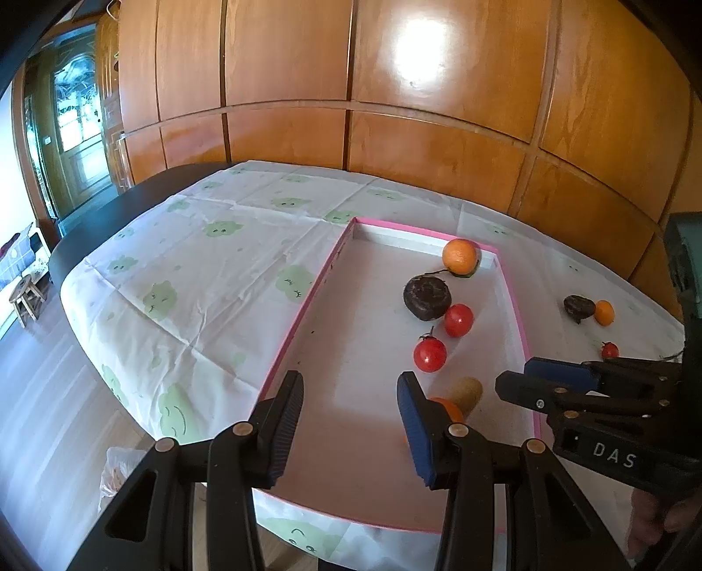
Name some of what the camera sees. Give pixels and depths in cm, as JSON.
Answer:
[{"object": "yellow-green fruit", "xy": [467, 391], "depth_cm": 18.8}, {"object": "pink-rimmed white tray", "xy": [306, 309], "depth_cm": 21.4}]

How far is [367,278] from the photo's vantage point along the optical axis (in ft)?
0.911

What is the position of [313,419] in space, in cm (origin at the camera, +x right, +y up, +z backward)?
(-2.4, -7.7, -17.2)

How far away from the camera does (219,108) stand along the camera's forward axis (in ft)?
1.765

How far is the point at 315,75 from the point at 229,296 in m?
0.518

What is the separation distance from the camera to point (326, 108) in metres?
0.472

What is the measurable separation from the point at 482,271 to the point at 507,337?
0.347 ft

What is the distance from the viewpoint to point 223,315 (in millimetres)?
236

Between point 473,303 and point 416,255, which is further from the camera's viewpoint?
point 416,255

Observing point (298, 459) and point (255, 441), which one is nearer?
point (255, 441)

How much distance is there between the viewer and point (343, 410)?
17.9 centimetres

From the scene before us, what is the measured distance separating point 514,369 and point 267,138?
0.702m

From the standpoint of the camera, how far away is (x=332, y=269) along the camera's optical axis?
0.869 feet

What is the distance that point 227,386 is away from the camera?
0.185m

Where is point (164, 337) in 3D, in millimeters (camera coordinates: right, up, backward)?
(-174, -30, -210)

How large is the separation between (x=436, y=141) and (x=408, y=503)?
0.560 m

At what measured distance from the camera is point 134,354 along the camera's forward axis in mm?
195

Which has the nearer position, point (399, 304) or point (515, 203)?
point (399, 304)
